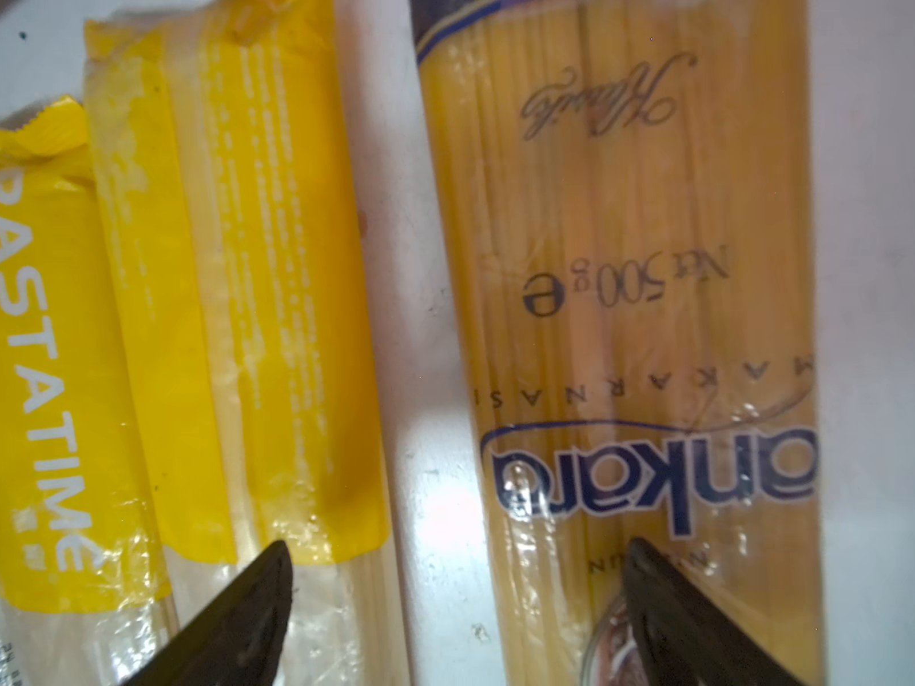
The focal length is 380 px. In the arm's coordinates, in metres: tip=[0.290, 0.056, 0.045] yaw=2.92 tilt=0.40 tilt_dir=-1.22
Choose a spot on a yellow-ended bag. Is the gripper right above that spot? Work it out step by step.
Yellow-ended bag: at (18, 282)
Spot straight below the gripper: (469, 492)
Error right in the picture ≈ -0.142 m
Error up in the picture ≈ 0.065 m
Picture right, in the arm's axes = (cos(yaw), sin(yaw)) = (cos(2.92), sin(2.92)) = (-0.976, 0.220)
Picture up, in the arm's axes = (-sin(yaw), cos(yaw)) = (-0.220, -0.976)
Move = error right * picture right + error up * picture up = -0.142 * (-0.976, 0.220) + 0.065 * (-0.220, -0.976) = (0.124, -0.095) m
New position = tip + move = (0.290, 0.056) + (0.124, -0.095) = (0.414, -0.039) m
Distance to move = sqrt(0.124^2 + (-0.095)^2) = 0.156 m
Lined up (within 0.02 m)? 0.156 >= 0.02, so no
